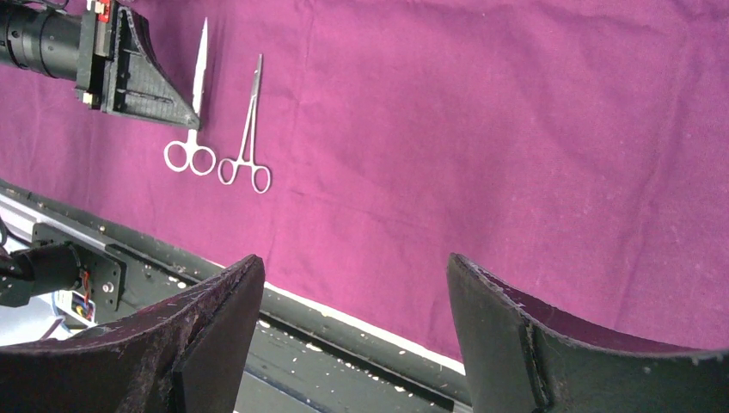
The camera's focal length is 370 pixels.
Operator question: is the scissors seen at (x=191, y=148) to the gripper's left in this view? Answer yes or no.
Yes
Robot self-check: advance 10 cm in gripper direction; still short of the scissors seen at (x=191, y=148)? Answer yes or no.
Yes
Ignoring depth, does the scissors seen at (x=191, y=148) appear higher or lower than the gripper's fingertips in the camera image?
Higher
